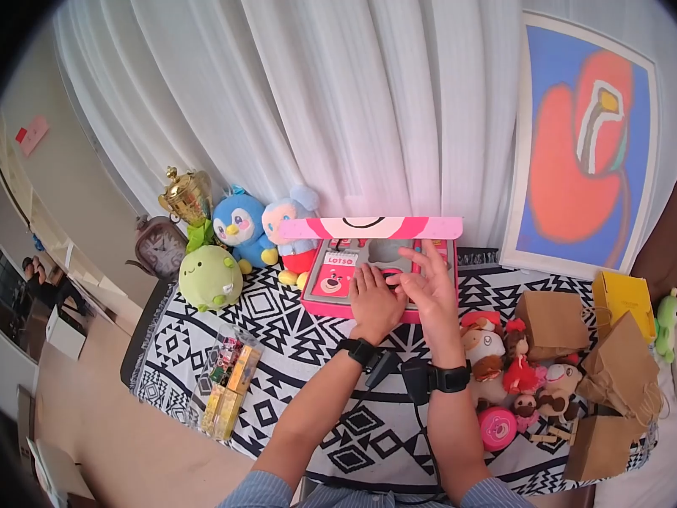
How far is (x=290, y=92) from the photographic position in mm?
386

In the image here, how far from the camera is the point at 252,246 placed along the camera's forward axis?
64.8 cm

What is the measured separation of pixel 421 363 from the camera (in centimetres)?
30.6

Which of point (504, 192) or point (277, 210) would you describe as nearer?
point (504, 192)

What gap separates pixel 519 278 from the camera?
1.573ft

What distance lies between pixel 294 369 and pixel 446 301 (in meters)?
0.349

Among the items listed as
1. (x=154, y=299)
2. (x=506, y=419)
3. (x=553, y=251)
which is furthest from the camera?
(x=154, y=299)

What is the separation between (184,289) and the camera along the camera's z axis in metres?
0.579

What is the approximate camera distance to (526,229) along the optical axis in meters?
0.447

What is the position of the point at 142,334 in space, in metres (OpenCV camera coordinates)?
(-0.676, 0.261, 0.665)

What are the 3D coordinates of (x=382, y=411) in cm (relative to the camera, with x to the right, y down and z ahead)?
(7.5, 28.6, 40.4)

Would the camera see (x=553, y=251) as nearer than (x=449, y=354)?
No

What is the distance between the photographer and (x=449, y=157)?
1.381 ft

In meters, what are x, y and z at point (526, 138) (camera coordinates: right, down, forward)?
(0.356, -0.231, 0.365)

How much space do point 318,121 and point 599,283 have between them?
689 mm

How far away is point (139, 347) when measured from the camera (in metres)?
0.638

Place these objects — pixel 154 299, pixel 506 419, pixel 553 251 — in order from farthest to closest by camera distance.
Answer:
pixel 154 299, pixel 553 251, pixel 506 419

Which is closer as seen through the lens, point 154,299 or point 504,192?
point 504,192

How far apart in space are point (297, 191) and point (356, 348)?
347 mm

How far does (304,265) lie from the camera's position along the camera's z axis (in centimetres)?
60.9

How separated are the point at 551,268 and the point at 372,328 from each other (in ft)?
1.463

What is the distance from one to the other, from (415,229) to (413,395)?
9.59 inches

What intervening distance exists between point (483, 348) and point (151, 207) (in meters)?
1.002
